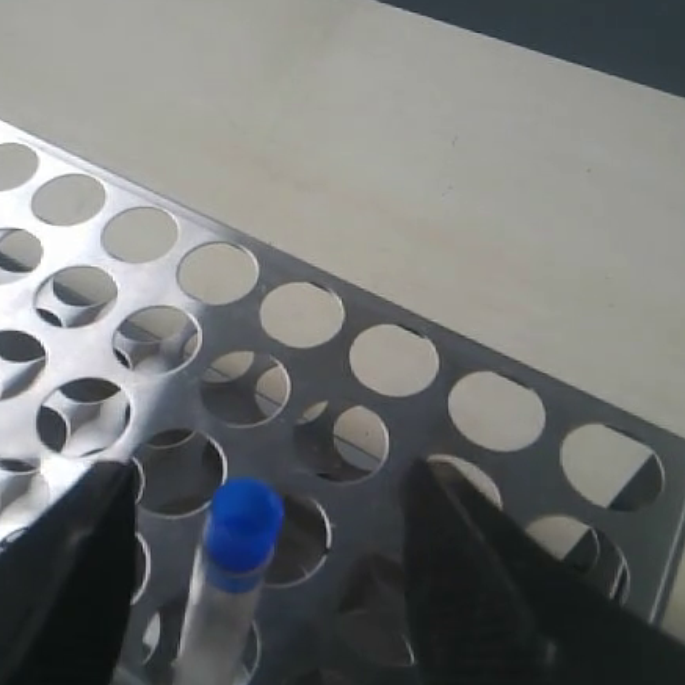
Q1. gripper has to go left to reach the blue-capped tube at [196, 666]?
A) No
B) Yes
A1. B

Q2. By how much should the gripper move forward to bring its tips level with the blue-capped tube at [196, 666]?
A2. 5 millimetres.

